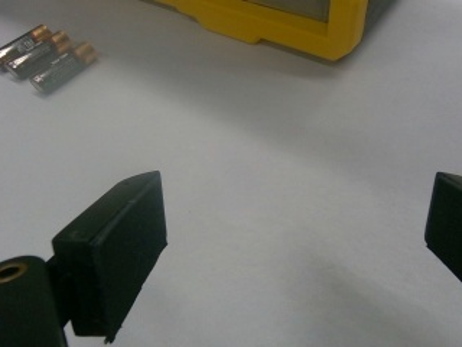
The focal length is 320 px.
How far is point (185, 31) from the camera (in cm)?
25.8
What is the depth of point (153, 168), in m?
0.17
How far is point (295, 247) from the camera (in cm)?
14.3
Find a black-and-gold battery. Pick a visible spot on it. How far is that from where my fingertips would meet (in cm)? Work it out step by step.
Where the fingertips would meet: pixel (289, 191), depth ≈ 11.2 cm
Black-and-gold battery: pixel (32, 61), depth ≈ 22.8 cm
Ahead = object depth − fingertip depth = 22.8 − 11.2 = 11.6 cm
Right of the fingertips ≈ -17.9 cm
Down from the fingertips ≈ -8.8 cm
Distance = √(ahead² + right² + down²) = √(11.6² + (-17.9)² + (-8.8)²) = 23.1 cm
